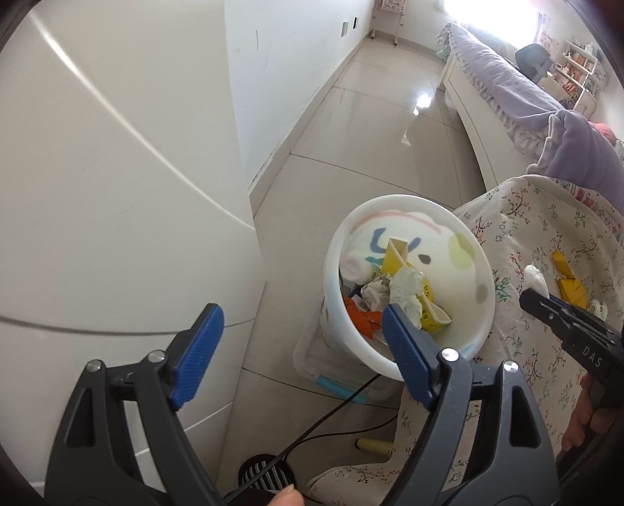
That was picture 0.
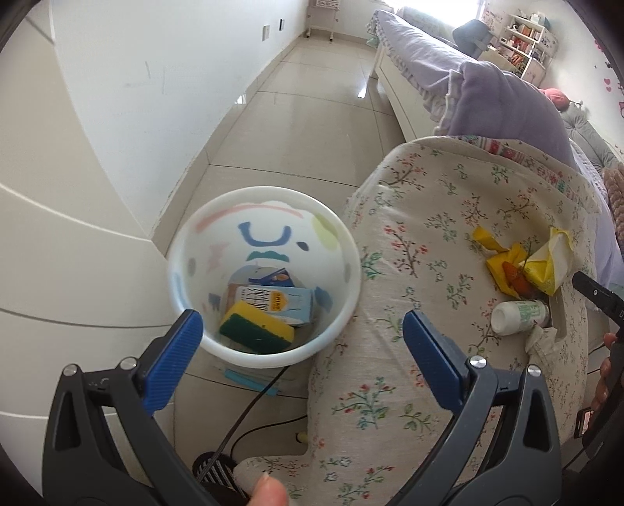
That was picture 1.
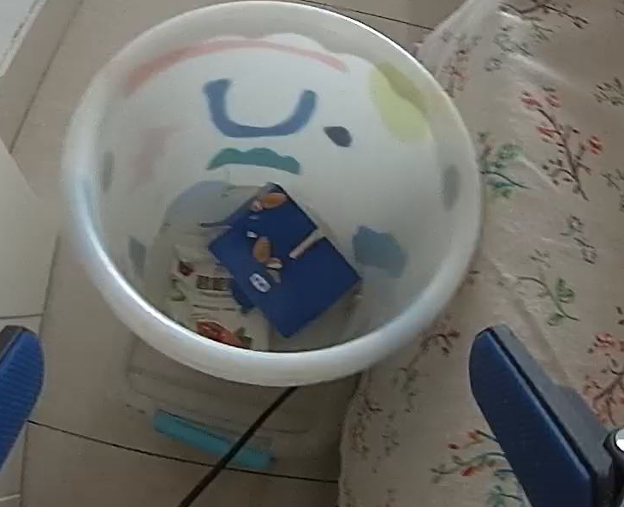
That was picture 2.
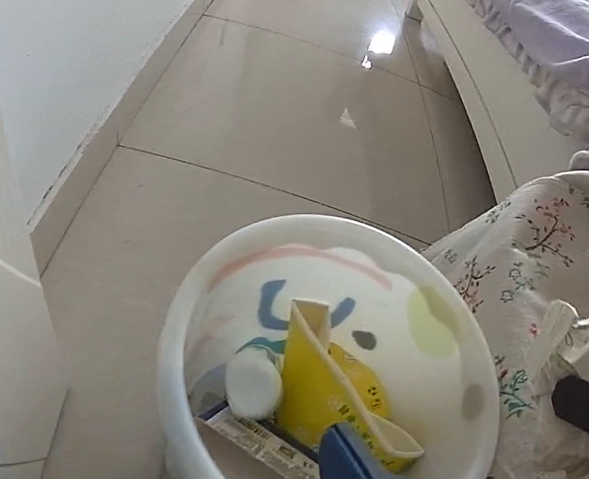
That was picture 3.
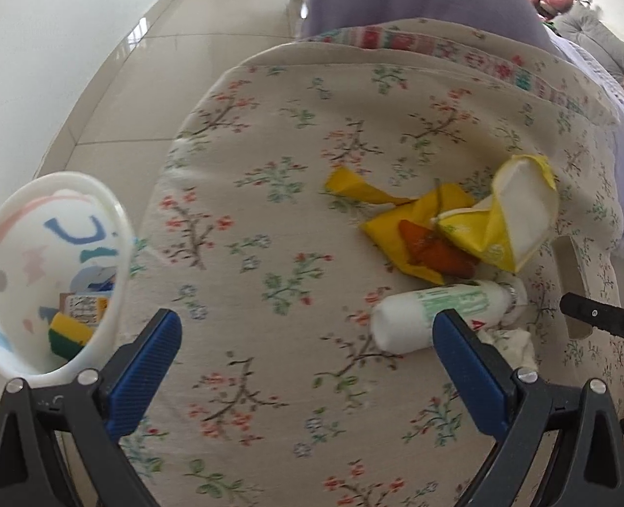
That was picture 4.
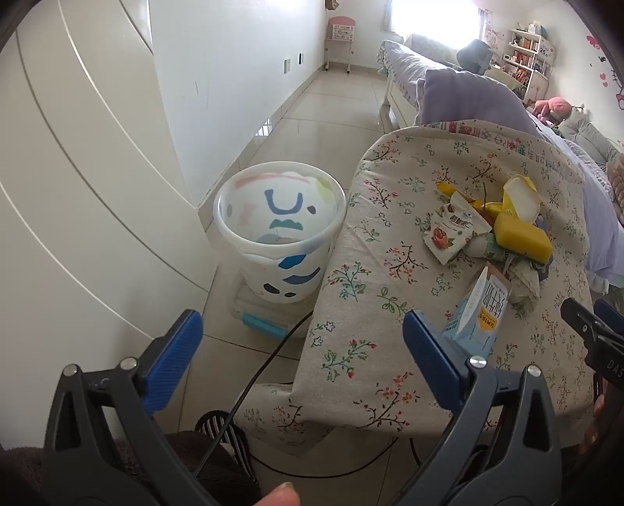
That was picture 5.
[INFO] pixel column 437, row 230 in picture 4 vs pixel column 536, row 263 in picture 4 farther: Pixel column 536, row 263 in picture 4
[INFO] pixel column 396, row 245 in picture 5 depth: 27 centimeters
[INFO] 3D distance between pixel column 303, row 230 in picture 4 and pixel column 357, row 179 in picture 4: 5 centimeters
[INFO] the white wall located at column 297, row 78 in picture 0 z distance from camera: 54 centimeters
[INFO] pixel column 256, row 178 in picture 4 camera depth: 22 centimeters
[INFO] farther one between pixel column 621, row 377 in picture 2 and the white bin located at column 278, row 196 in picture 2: The white bin located at column 278, row 196 in picture 2
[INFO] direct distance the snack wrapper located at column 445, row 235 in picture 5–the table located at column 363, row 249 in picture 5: 11 centimeters
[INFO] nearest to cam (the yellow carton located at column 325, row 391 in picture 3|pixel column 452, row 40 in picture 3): The yellow carton located at column 325, row 391 in picture 3
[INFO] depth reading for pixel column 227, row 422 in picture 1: 37 centimeters
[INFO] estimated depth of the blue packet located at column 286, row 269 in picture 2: 37 centimeters
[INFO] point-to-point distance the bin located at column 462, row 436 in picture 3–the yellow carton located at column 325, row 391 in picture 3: 9 centimeters
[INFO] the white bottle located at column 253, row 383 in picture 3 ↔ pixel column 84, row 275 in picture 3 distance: 37 centimeters
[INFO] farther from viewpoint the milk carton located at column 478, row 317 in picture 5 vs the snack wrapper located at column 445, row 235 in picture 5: The snack wrapper
